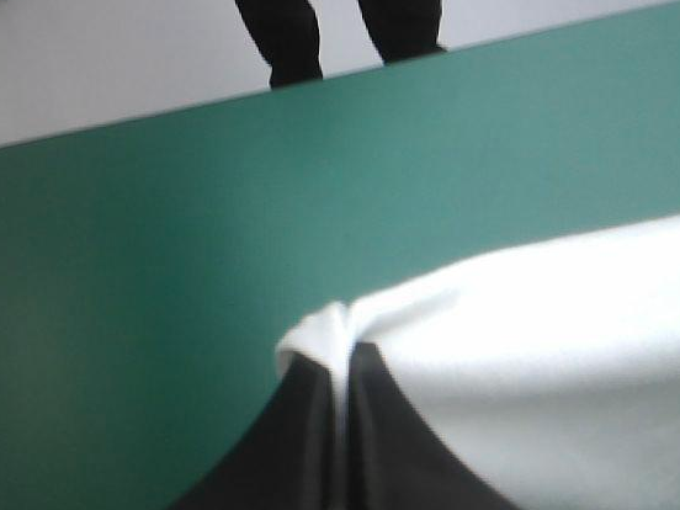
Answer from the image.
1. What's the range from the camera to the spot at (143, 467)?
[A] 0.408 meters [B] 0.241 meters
A
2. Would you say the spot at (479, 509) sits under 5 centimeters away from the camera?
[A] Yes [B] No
B
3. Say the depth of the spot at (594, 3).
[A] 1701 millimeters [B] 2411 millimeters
A
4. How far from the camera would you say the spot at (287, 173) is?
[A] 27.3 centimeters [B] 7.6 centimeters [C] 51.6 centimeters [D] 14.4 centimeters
C
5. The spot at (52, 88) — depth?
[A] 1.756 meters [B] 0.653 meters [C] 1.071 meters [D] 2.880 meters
A
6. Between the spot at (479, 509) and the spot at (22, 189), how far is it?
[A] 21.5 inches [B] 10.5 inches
A
